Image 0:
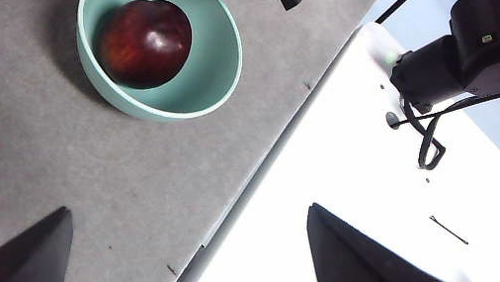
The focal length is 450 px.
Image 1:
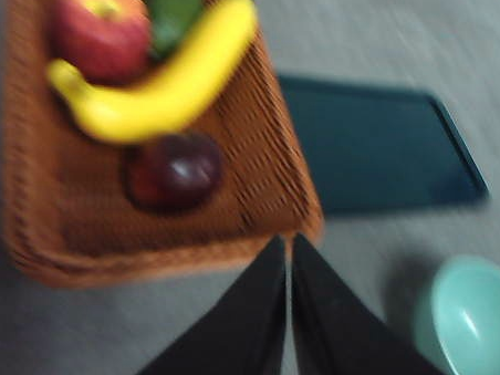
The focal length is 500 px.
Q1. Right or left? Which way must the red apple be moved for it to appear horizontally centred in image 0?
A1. Right

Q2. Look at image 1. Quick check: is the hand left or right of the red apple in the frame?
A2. Right

